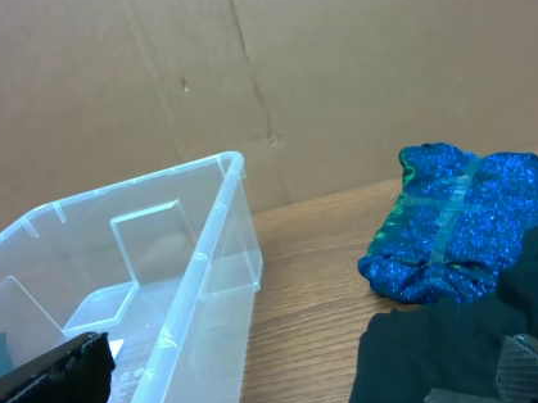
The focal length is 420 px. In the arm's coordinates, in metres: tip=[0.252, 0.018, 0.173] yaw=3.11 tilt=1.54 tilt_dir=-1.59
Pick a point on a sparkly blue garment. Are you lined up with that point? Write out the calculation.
Sparkly blue garment: pixel (475, 198)
Going straight down, the gripper lands: below the picture
Gap right in the picture ≈ 0.131 m
Gap up in the picture ≈ 0.299 m
Picture right, in the arm's axes = (cos(yaw), sin(yaw)) = (cos(3.11), sin(3.11)) = (-1.000, 0.032)
Picture up, in the arm's axes = (-sin(yaw), cos(yaw)) = (-0.032, -1.000)
Move = gap right · picture right + gap up · picture up = 0.131 · (-1.000, 0.032) + 0.299 · (-0.032, -1.000) = (-0.141, -0.295) m
Goal = tip + move = (0.252, 0.018) + (-0.141, -0.295) = (0.111, -0.277) m
Distance to move = √((-0.141)² + (-0.295)²) = 0.327 m
Lined up (within 0.02 m)? 0.327 ≥ 0.02, so no
